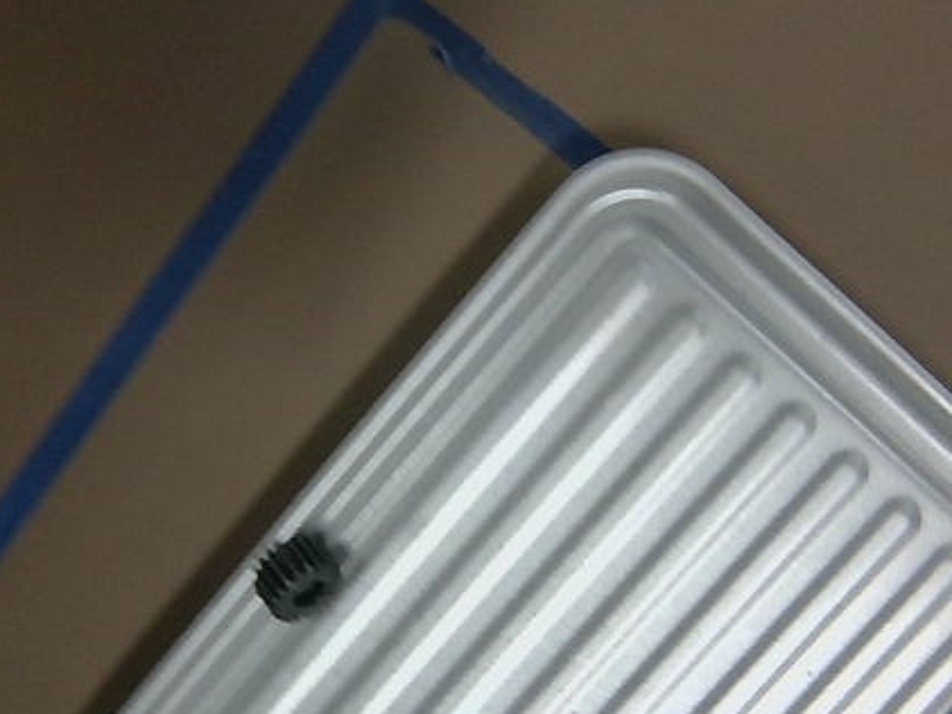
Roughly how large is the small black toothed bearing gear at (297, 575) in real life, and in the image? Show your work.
Actual size ≈ 2.1 cm
Edges: (265, 600), (332, 550)
Size in the image = √((332 − 265)² + (600 − 550)²) = 84 px
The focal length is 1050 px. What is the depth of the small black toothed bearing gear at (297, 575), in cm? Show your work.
Distance = focal length × actual size / size in the image = 1050 × 2.1 / 84 = 26.2 cm
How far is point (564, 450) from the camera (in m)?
0.287
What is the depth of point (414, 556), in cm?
29.0
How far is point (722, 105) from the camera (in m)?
0.279
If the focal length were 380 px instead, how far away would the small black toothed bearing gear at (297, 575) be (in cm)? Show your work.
Distance = focal length × actual size / size in the image = 380 × 2.1 / 84 = 9.5 cm
